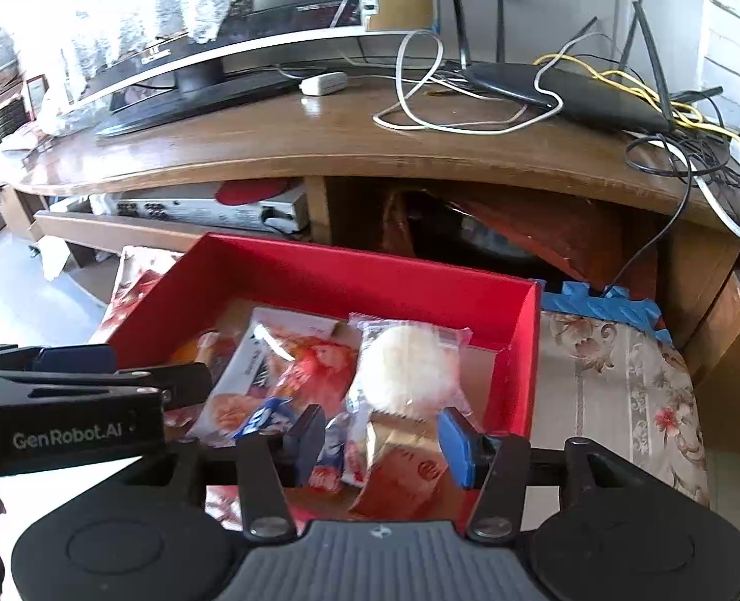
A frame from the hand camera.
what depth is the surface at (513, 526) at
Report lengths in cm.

about 5.3 centimetres

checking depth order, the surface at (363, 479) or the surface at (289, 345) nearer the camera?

the surface at (363, 479)

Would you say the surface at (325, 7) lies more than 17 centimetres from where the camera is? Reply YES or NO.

YES

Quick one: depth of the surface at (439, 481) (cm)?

about 20.8 centimetres

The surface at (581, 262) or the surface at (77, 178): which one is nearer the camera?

the surface at (581, 262)

